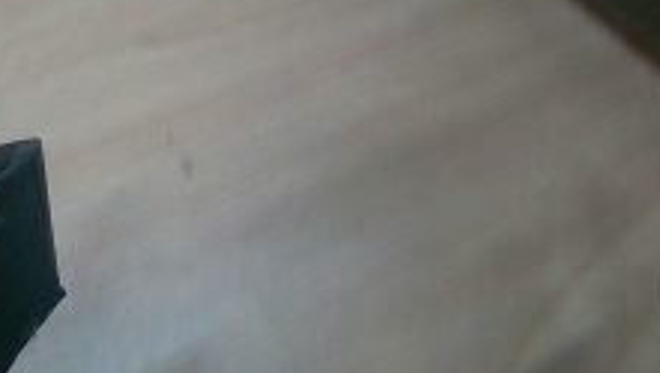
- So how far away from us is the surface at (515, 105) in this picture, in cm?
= 15.0
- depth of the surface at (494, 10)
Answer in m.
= 0.165
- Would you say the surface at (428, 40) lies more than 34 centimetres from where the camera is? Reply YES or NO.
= NO
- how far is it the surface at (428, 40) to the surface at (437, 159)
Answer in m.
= 0.035
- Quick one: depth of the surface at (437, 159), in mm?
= 142
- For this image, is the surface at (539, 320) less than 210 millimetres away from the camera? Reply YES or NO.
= YES
